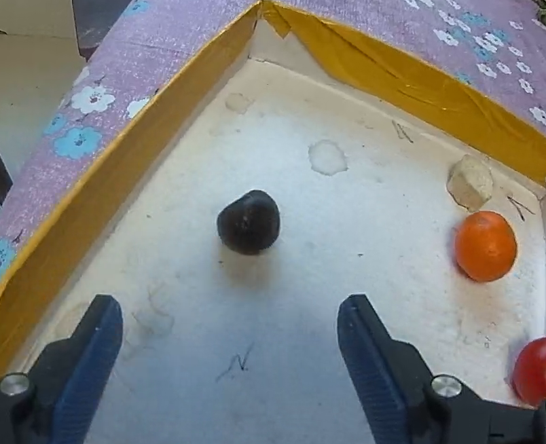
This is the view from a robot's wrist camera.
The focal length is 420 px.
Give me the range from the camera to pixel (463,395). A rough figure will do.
0.08 meters
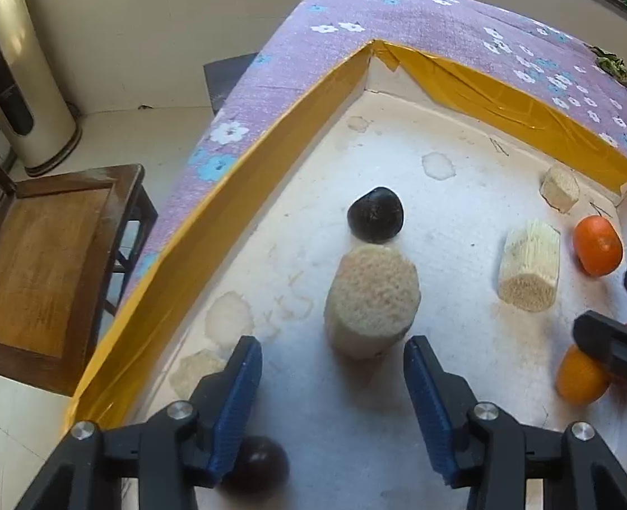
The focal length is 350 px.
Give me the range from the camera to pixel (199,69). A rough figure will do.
1.27 meters
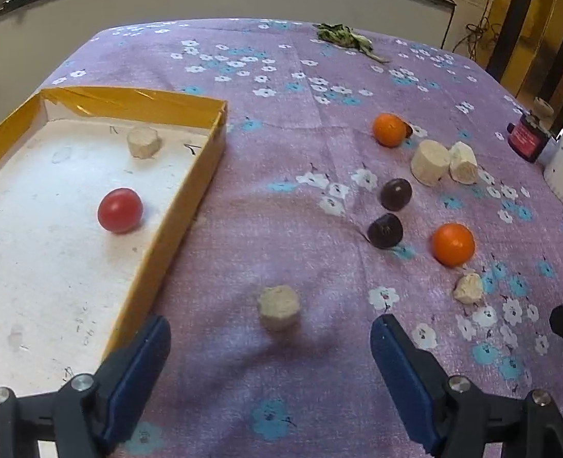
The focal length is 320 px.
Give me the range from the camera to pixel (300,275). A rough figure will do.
0.20 meters
